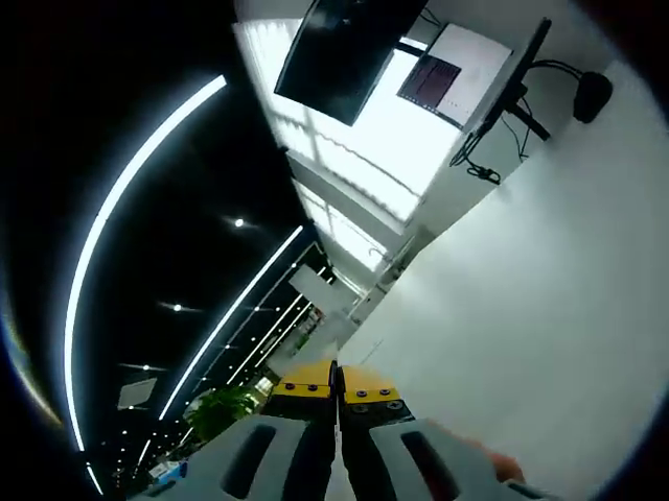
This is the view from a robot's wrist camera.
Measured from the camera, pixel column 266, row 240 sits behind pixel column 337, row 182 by 1.4 m.
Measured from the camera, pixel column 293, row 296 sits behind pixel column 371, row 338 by 4.7 m.
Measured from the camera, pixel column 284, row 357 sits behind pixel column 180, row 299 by 1.9 m.
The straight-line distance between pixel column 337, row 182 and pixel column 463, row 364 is 2.3 m.
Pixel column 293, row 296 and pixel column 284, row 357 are 1.5 m apart.
